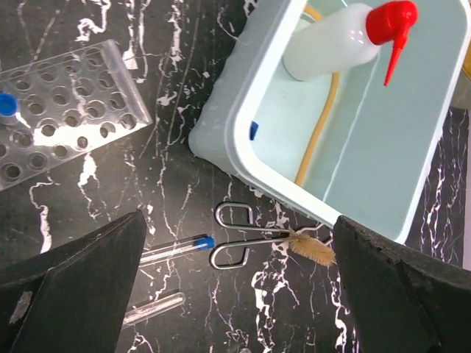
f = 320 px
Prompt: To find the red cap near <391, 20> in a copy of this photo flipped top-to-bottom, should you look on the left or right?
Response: Right

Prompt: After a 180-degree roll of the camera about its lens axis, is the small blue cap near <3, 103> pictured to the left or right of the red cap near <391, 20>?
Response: Right

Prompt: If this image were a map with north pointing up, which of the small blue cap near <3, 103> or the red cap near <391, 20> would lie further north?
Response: The red cap

